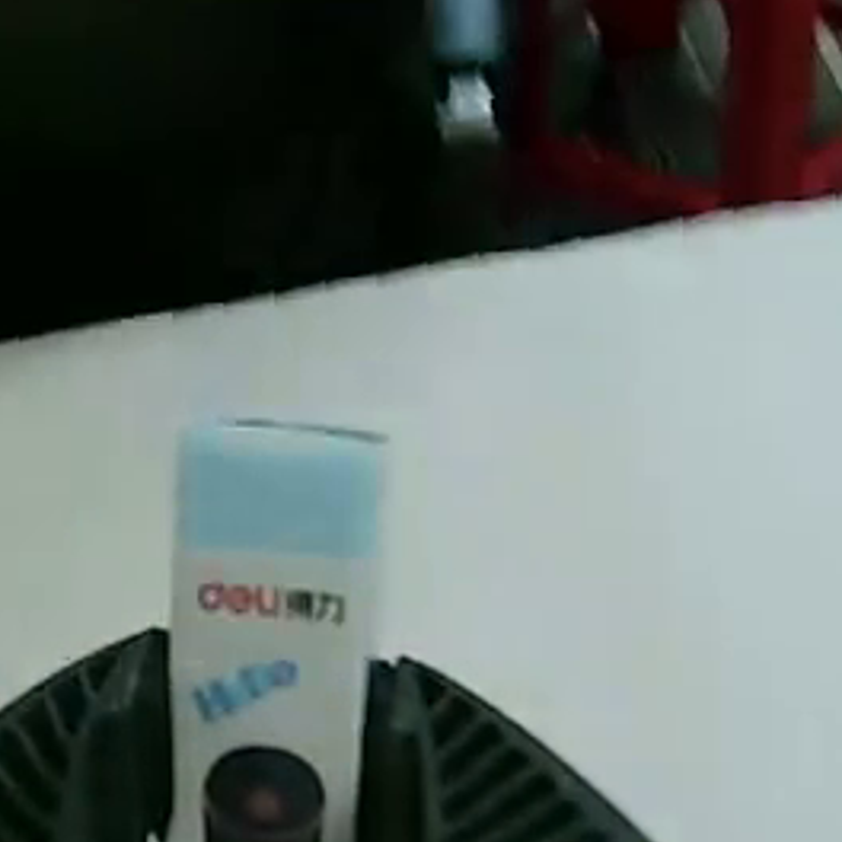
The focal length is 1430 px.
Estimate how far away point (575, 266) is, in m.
0.554
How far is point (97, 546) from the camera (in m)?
0.504
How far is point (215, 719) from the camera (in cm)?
13.2
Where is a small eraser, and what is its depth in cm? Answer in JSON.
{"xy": [279, 502], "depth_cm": 12.9}
